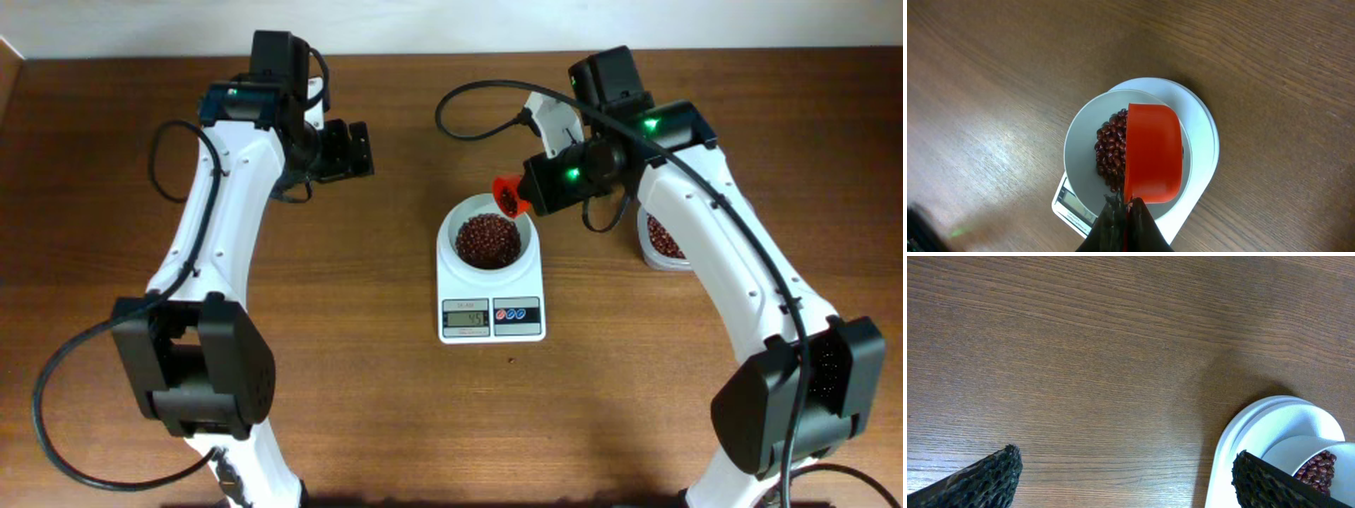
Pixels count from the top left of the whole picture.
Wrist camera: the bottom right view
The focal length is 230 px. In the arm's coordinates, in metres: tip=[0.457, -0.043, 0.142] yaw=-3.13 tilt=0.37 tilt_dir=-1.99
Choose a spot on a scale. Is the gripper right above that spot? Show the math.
Scale: at (1236, 445)
Going straight down, the gripper lands at: (1108, 397)
Offset right in the picture ~ 0.132 m
Offset up in the picture ~ -0.050 m
Picture right, in the arm's axes = (cos(yaw), sin(yaw)) = (cos(-3.13), sin(-3.13)) = (-1.000, -0.012)
Picture up, in the arm's axes = (-sin(yaw), cos(yaw)) = (0.012, -1.000)
Move = offset right * picture right + offset up * picture up = 0.132 * (-1.000, -0.012) + (-0.050) * (0.012, -1.000) = (-0.133, 0.048) m
New position = tip + move = (0.457, -0.043) + (-0.133, 0.048) = (0.324, 0.005) m
Distance to move = sqrt((-0.133)**2 + 0.048**2) = 0.141 m
Lined up (within 0.02 m)? 0.141 >= 0.02, so no
